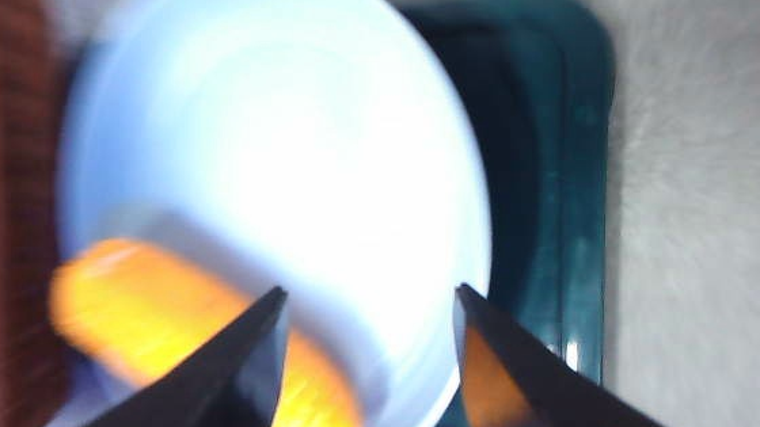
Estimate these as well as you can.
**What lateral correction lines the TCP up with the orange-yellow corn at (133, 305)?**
Close to 8.9 centimeters left.

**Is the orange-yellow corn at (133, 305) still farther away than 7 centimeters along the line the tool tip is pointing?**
yes

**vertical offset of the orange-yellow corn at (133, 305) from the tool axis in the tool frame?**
Looks like 6.2 centimeters down.

